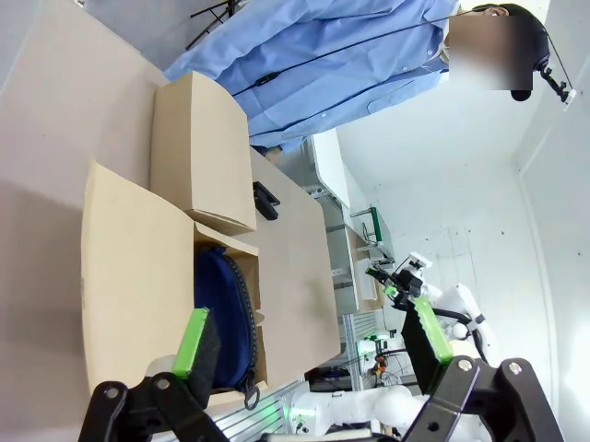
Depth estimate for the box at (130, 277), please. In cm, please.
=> 28.4
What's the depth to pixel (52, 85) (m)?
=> 0.326
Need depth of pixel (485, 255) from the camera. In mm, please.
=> 3246
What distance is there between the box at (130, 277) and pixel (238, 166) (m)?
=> 0.329
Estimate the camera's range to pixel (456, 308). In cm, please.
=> 91.2
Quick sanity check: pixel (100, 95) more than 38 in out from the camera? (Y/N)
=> N
